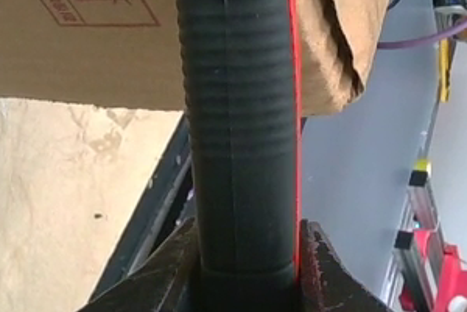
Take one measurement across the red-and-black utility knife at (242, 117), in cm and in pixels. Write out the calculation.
Physical span ~ 1.7 cm
Edges: (188, 121), (300, 113)
Span in the image = sqrt((300 - 188)**2 + (121 - 113)**2) = 112 px
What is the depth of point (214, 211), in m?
0.100
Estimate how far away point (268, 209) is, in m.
0.099
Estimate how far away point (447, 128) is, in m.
3.004
